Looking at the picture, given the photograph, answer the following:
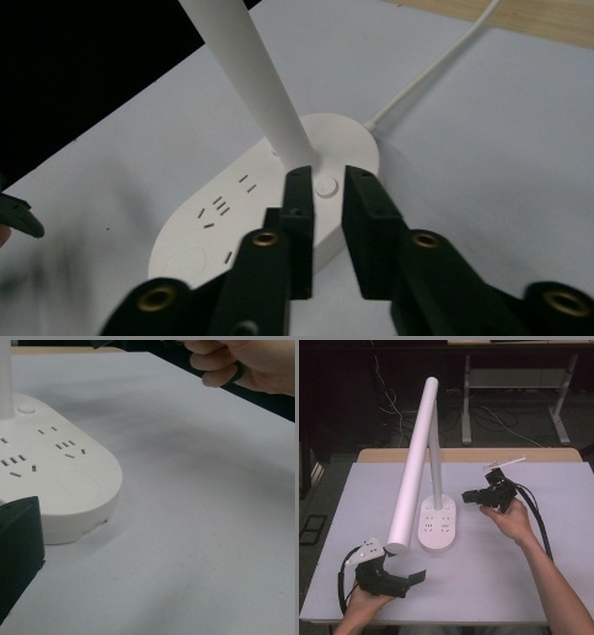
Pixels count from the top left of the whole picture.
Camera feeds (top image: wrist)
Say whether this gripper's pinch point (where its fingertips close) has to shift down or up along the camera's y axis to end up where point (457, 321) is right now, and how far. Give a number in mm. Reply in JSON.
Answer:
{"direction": "down", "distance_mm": 18}

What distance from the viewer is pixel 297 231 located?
73mm

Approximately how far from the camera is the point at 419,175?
21.1cm

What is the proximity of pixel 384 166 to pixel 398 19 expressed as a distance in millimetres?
182

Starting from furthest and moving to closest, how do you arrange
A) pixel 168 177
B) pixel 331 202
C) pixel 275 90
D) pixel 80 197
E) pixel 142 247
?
pixel 80 197
pixel 168 177
pixel 142 247
pixel 331 202
pixel 275 90

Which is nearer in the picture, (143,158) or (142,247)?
(142,247)

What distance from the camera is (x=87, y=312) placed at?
241 mm

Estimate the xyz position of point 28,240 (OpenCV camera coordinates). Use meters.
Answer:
(-0.283, 0.076, 0.319)

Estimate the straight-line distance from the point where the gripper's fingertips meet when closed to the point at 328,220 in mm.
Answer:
74

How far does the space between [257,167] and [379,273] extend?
0.159 metres

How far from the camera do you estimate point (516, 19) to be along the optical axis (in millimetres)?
260

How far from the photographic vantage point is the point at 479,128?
21.5cm

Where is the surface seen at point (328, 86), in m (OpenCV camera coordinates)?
(0.031, -0.079, 0.295)

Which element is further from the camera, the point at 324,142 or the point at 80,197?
the point at 80,197

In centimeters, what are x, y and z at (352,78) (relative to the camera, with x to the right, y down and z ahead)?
(5.3, -8.4, 28.9)

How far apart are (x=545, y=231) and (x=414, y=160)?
8.5cm

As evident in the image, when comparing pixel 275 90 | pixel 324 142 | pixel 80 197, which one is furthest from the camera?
pixel 80 197

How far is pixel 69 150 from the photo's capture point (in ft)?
1.295

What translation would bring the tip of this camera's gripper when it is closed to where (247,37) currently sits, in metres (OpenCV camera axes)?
(-0.029, -0.061, 0.013)

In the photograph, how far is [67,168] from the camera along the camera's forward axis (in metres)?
0.372

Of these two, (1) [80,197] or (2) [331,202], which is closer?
(2) [331,202]

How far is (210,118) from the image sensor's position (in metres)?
0.330

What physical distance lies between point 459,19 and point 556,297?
300mm

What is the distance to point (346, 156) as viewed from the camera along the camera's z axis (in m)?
0.203

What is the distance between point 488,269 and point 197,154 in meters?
0.257

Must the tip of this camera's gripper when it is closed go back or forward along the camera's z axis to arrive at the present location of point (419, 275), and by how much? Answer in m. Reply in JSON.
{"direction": "back", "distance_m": 0.054}

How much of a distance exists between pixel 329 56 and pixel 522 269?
25.0cm
